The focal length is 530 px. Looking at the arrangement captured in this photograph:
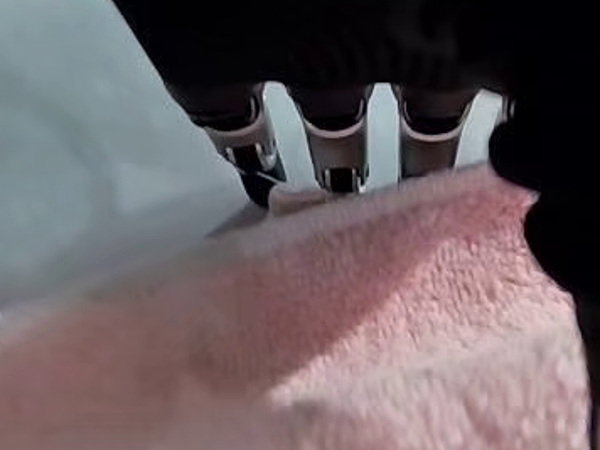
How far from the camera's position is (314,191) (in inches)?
5.48

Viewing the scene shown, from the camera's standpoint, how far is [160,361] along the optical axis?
16.0cm

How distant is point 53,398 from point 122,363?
22mm

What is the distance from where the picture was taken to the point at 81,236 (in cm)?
20.5

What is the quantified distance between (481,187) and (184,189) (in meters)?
0.107

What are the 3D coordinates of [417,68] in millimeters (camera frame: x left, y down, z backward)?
(-16, -21, -75)

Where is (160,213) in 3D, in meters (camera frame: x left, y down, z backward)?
(0.047, -0.003, -0.197)

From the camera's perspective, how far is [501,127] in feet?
0.244

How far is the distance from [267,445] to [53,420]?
2.49 inches

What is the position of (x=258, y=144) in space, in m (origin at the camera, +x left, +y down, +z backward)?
(0.009, -0.019, -0.136)

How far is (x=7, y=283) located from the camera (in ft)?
0.697

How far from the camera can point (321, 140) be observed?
126mm

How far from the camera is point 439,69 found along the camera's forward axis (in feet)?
0.233

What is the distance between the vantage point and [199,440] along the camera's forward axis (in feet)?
0.514

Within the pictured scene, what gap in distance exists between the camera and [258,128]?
0.432 ft
